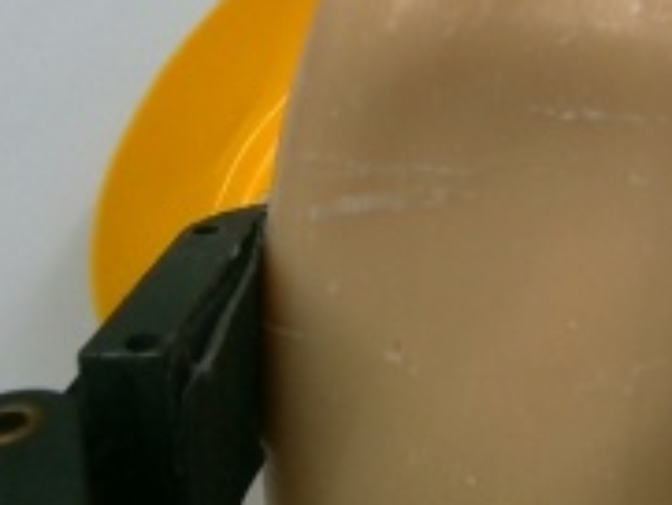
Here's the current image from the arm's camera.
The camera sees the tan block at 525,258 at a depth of 7.2 centimetres.
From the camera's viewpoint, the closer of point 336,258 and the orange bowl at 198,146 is point 336,258.
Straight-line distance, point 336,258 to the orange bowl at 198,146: 12.7 centimetres.
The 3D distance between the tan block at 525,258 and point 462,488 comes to 2.2 centimetres.
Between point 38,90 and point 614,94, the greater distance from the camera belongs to point 38,90.
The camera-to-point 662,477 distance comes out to 7.5 centimetres.
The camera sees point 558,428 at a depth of 7.3 centimetres.
